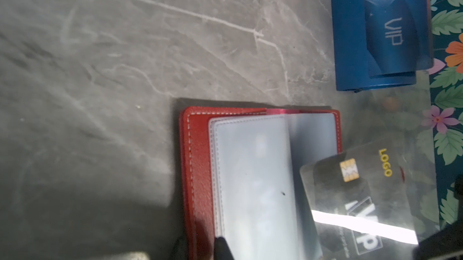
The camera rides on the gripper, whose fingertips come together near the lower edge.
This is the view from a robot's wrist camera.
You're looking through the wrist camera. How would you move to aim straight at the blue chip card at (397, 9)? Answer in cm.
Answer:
right by 16.7 cm, then up by 9.0 cm
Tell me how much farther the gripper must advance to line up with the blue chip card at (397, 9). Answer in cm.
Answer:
14.1 cm
